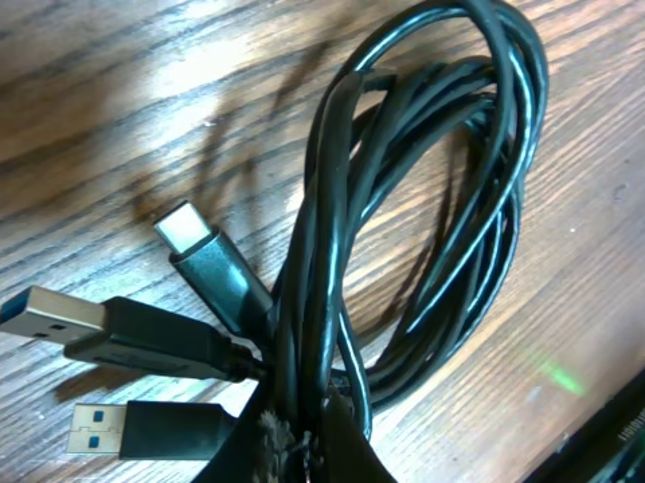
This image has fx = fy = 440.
The point at 430,254 appears at a camera distance of 17 cm.
The point at 492,442 sits deeper in the scene than the point at 351,283, by 12 cm.
Comparing the point at 605,361 with the point at 89,20, the nearer to the camera is the point at 89,20.
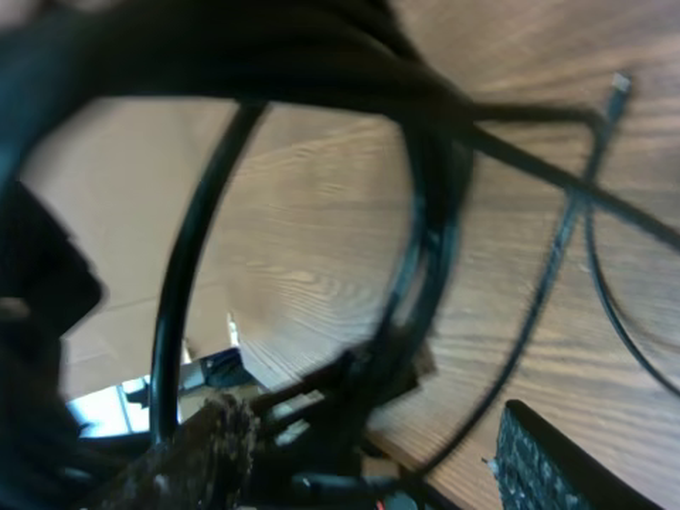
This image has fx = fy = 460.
The point at 598,70 appears at a camera distance of 23 cm.
The point at 619,75 sits deeper in the scene than the point at 207,439, by 14 cm.
Comparing the point at 118,298 with the point at 547,448, the nearer to the camera is the point at 547,448.
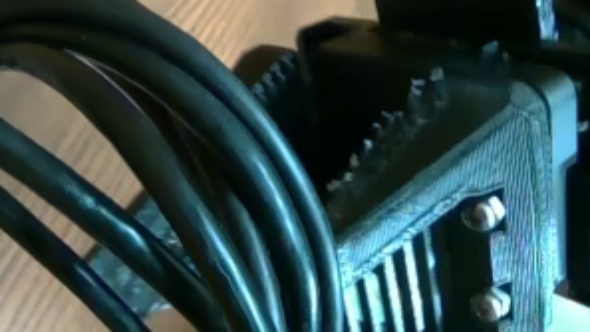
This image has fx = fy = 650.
The point at 247,22 appears at a camera distance of 60 cm.
The point at 585,38 sits deeper in the scene than the point at 531,183, by 4 cm.
Comparing the point at 521,18 with the point at 394,227, the nearer to the camera is the point at 394,227.
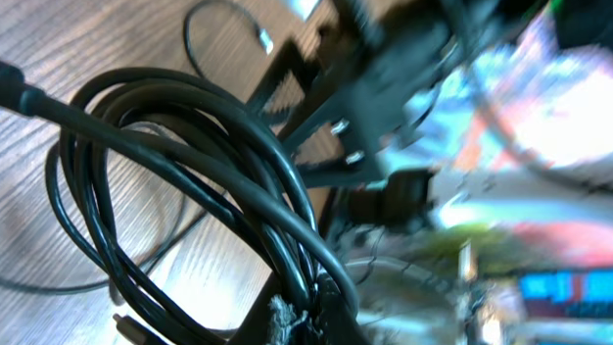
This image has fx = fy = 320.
The point at 134,53 appears at a camera distance of 29 cm.
The point at 532,139 sits deeper in the scene than the point at 128,18, by 63 cm.
Comparing the point at 279,36 with the point at 480,175, the nearer to the camera is the point at 480,175.
